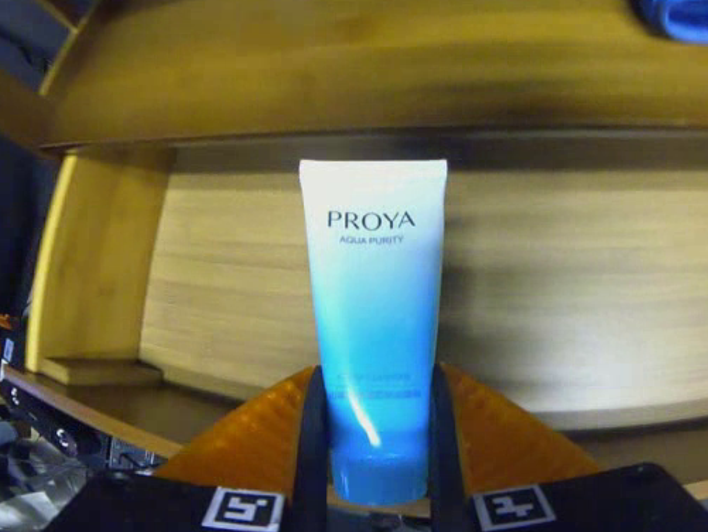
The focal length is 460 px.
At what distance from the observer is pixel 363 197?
116 millimetres

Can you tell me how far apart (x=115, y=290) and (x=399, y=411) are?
24.9 centimetres

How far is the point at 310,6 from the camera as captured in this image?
21.8 cm

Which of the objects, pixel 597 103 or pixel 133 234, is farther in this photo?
pixel 133 234

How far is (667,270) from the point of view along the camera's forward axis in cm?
21.5

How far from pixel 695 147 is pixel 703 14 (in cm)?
10.8

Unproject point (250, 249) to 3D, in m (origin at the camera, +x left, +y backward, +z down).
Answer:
(0.068, -0.300, -0.011)

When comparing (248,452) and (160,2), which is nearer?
(248,452)

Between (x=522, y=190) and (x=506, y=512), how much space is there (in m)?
0.217

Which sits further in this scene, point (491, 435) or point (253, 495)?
point (491, 435)

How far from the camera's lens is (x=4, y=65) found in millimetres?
859

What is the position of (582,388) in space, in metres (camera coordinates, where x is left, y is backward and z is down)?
(-0.121, -0.223, 0.081)

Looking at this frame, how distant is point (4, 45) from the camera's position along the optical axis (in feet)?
2.718

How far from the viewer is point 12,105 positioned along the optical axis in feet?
0.726

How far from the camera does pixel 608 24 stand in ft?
0.543

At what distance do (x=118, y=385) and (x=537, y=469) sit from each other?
26.9 centimetres

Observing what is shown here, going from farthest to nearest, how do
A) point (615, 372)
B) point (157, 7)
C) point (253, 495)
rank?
point (157, 7)
point (615, 372)
point (253, 495)

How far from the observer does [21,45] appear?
86.8 cm

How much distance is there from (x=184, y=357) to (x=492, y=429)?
0.255 m

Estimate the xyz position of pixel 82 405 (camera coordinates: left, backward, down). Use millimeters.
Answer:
(143, -207, 92)

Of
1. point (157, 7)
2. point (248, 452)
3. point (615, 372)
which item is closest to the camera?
point (248, 452)

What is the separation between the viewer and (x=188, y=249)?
1.039 ft

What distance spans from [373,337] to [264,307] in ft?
0.574
